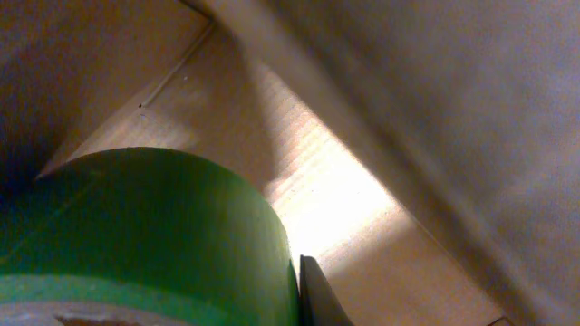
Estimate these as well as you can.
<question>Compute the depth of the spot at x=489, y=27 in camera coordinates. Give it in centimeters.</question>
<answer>The depth is 10.7 cm.</answer>
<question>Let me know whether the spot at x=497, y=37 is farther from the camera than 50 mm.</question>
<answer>yep</answer>
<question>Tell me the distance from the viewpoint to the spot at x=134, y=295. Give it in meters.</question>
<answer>I'd estimate 0.046 m.</answer>
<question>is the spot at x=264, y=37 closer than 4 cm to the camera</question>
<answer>nope</answer>
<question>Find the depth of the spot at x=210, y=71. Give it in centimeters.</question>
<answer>Maybe 10.9 cm.</answer>
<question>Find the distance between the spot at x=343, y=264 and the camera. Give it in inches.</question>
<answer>Around 5.4 in.</answer>
